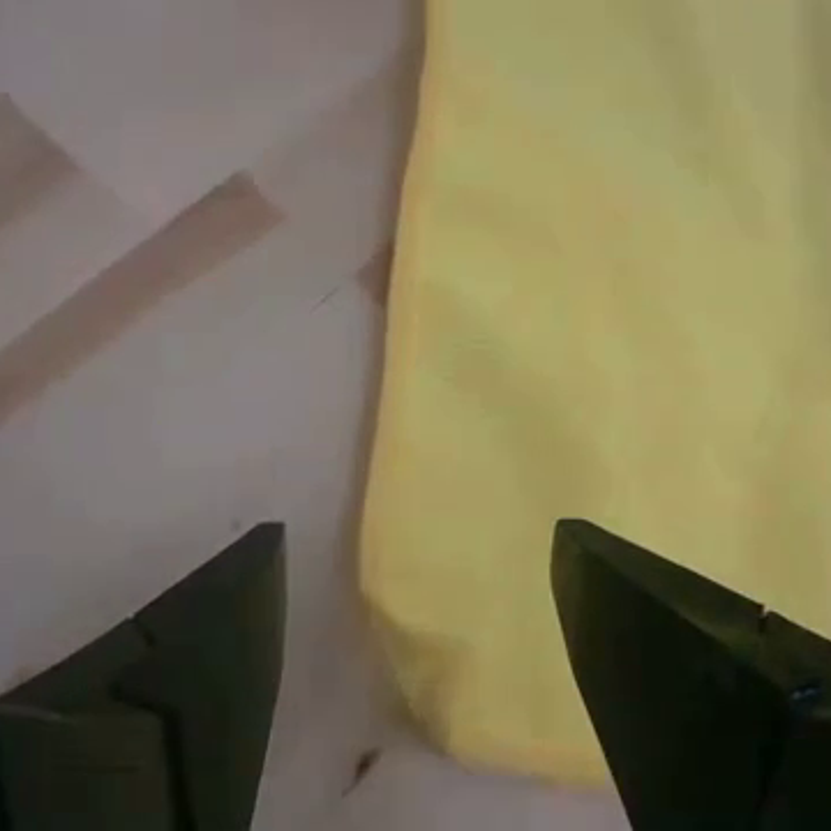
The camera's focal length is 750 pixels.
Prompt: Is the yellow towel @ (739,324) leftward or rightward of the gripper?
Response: right

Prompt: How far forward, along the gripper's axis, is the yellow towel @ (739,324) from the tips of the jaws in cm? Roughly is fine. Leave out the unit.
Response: 10

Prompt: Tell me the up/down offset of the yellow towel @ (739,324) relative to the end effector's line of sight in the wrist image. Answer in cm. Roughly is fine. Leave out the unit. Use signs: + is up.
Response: 1

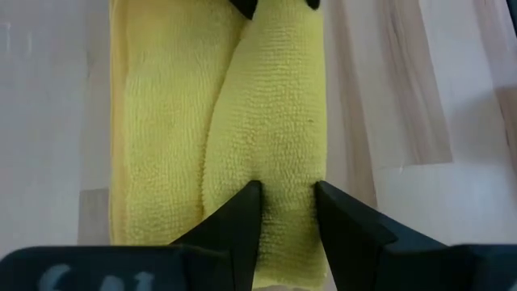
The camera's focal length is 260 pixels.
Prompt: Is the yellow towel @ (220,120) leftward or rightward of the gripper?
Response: left

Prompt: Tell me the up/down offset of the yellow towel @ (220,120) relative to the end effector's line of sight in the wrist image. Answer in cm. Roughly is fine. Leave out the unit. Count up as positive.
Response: 3

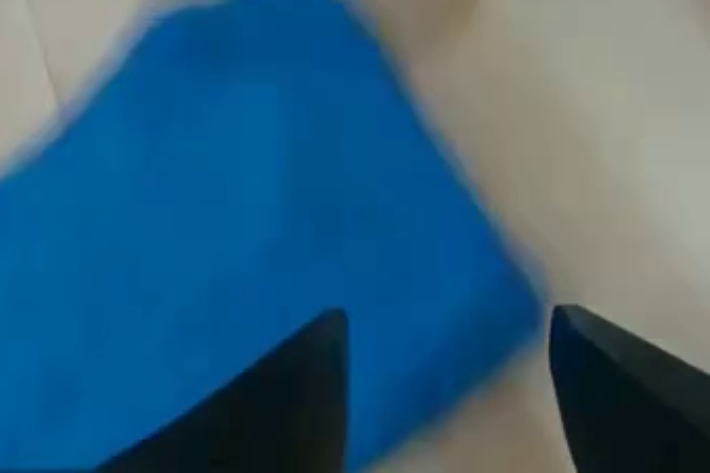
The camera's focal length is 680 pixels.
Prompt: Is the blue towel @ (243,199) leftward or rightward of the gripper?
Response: left

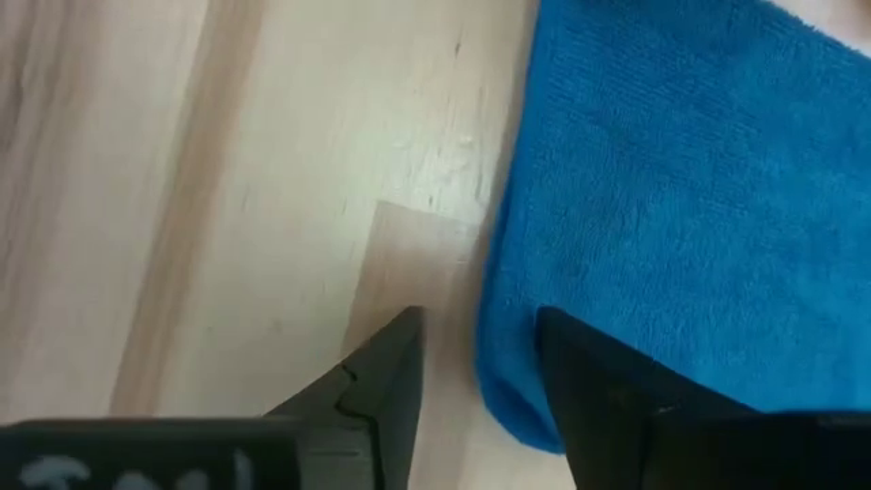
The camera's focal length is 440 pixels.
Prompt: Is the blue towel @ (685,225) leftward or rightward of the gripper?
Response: right

